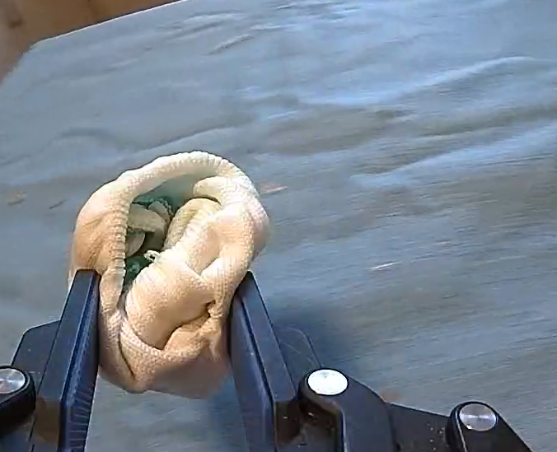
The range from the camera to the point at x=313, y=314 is 200 mm.
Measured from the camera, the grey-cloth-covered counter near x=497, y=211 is 201 mm away.
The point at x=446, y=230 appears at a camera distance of 204 mm.
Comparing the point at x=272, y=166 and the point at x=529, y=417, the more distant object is the point at x=272, y=166.
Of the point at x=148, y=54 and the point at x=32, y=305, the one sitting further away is the point at x=148, y=54.
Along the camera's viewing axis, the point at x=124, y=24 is 442 mm out.
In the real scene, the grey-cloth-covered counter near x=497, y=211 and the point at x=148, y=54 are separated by 300 mm, point to point.
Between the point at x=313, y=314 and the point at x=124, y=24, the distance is 369 mm.
